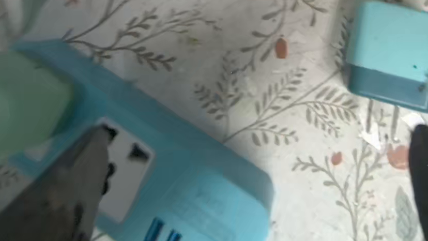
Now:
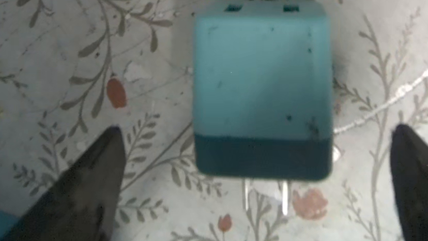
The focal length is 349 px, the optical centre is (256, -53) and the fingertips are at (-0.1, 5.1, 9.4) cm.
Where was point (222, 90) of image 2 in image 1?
[376, 41]
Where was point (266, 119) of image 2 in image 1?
[400, 64]
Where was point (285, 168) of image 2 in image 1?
[408, 97]
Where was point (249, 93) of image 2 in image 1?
[392, 47]
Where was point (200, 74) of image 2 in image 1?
[363, 30]
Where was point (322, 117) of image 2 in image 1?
out of view
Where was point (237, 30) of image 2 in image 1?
[389, 10]
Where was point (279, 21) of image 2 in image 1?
[414, 11]
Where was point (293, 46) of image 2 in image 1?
[421, 27]
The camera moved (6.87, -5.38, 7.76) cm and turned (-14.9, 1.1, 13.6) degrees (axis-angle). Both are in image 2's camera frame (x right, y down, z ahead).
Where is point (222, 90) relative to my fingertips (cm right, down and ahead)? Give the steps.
Same point in image 1: (376, 41)
Lens distortion: small
Corrected for the turn = (376, 41) rotated by (14.9, -1.1, -13.6) degrees = (373, -80)
Shift in y = -80 - 90 = -170 px
Pixels from centre = -80 - (-53) = -27 px
Depth = (focal length × move down - pixels from centre × move ahead) / shift = (349 × (-5.38) - (-27) × 7.76) / (-170) = (-1877.62 - (-209.52)) / (-170) = -1668.1 / (-170) = 9.8 cm
Right of the camera ≈ -1.0 cm
Down from the camera ≈ 3.8 cm
From the fingertips = (right, down, depth) - fingertips = (-1.0, 3.8, 9.8) - (-0.1, 5.1, 9.4) = (-0.9, -1.3, 0.4) cm
Is that point where the fingertips would close? maybe
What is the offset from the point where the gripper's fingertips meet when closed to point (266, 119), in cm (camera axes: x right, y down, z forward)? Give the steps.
Same point in image 1: (400, 64)
Lens distortion: small
Corrected for the turn = (400, 64) rotated by (14.9, -1.1, -13.6) degrees = (399, -65)
Shift in y = -65 - 119 = -184 px
Pixels from centre = -65 - (-53) = -12 px
Depth = (focal length × move down - pixels from centre × move ahead) / shift = (349 × (-5.38) - (-12) × 7.76) / (-184) = (-1877.62 - (-93.12)) / (-184) = -1784.5 / (-184) = 9.7 cm
Right of the camera ≈ 0.3 cm
Down from the camera ≈ 4.5 cm
From the fingertips = (right, down, depth) - fingertips = (0.3, 4.5, 9.7) - (-0.1, 5.1, 9.4) = (0.4, -0.6, 0.3) cm
Is that point where the fingertips would close? maybe
